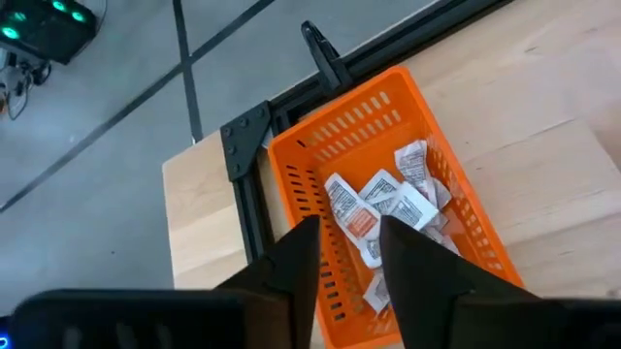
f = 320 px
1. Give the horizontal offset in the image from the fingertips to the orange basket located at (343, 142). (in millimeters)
14 to the right
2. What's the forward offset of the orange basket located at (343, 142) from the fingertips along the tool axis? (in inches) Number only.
6.0
